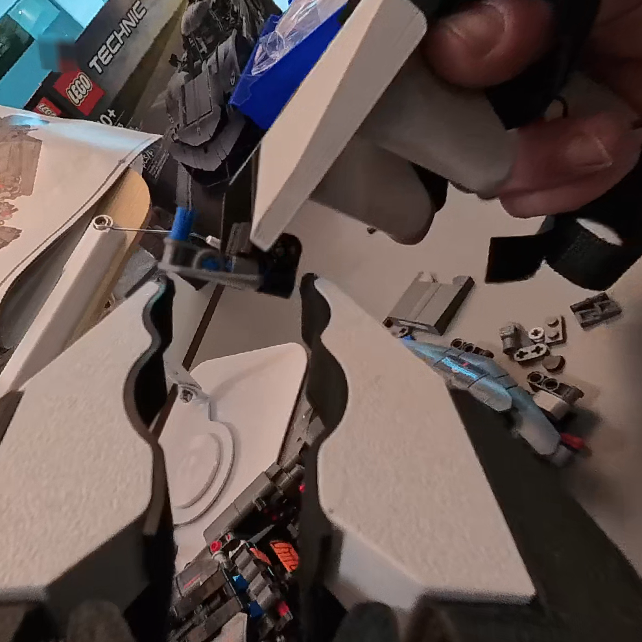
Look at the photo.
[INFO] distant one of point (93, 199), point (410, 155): Point (93, 199)
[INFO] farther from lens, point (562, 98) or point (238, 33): Point (238, 33)
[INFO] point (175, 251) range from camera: 13.2cm
